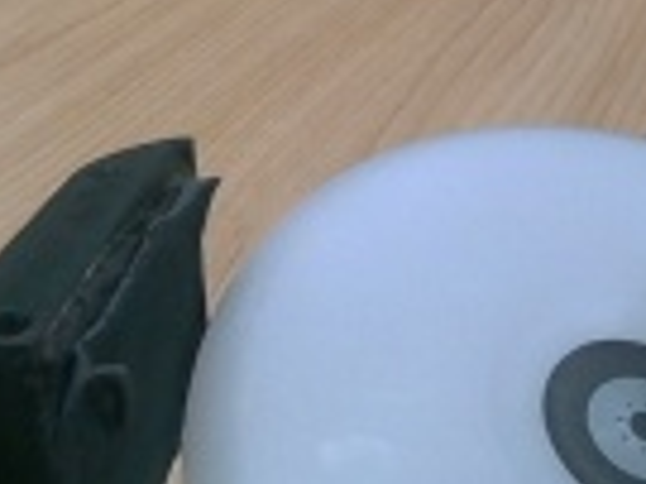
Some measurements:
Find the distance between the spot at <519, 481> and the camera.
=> 9.9 centimetres or so.
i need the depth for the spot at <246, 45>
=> Close to 31.4 centimetres.
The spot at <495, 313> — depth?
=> 11.2 centimetres, roughly.
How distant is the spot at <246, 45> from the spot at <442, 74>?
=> Somewhere around 6.1 centimetres.
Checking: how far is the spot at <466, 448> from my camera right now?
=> 10.2 centimetres or so.
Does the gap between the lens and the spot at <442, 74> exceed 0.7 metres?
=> nope
